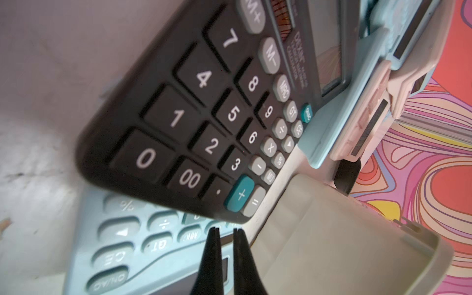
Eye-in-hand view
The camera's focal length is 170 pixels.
I want to know how far the light blue calculator at (127, 243) is from the camera.
That's 3.4 inches.
Am I supposed to move up or down in my camera frame to point at the black calculator at (204, 114)?
Shift up.
need to line the fingers up with the light blue calculator at (127, 243), which way, left or right?
My answer: left.
Does the black calculator at (204, 114) lie left or right of the jaws?
It's left for the black calculator at (204, 114).
